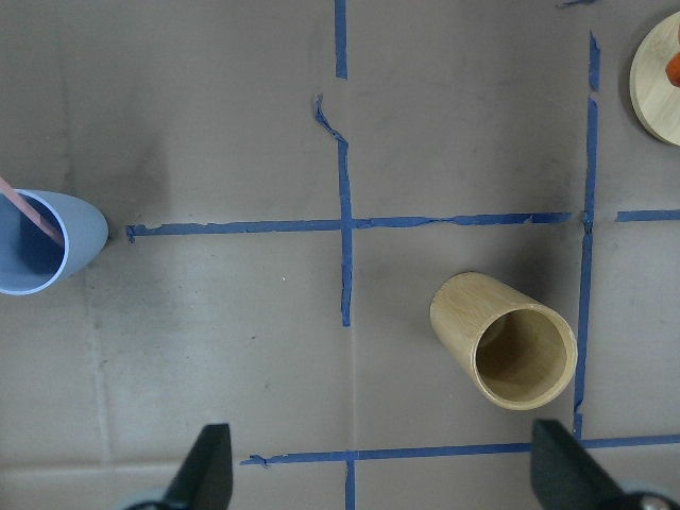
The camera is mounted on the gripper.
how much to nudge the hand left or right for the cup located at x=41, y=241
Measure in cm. Left by 28.3 cm
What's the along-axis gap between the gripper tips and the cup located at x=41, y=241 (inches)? 11.3 in
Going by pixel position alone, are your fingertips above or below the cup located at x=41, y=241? Below
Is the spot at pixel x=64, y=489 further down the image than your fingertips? Yes
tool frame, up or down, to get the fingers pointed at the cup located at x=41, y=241 Up
